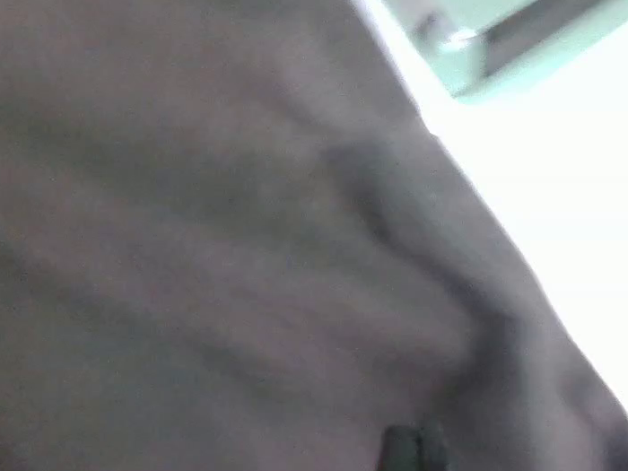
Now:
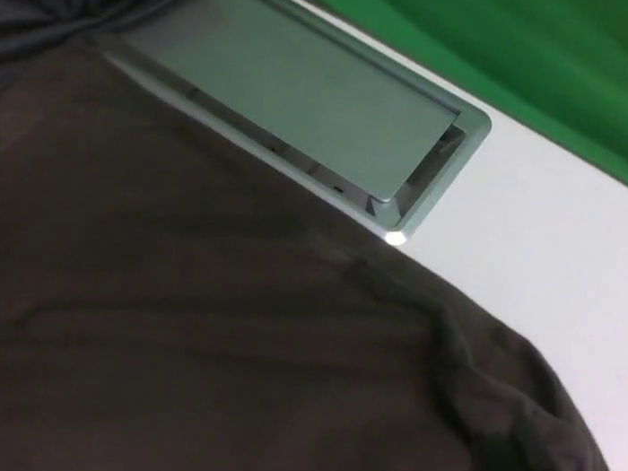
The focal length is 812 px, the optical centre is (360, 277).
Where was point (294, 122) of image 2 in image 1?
out of view
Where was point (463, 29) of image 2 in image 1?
out of view
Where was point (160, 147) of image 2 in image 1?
out of view
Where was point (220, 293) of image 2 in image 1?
[17, 95]
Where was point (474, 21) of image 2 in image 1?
out of view
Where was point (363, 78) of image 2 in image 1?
out of view
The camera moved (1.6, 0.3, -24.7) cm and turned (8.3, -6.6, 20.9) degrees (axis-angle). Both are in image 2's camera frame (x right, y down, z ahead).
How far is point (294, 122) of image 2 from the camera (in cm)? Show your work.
Same point in image 1: out of view, so can't triangulate
Depth by eye ≈ 50.4 cm
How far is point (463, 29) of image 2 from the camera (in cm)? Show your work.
Same point in image 1: out of view, so can't triangulate
Depth by eye ≈ 51.3 cm
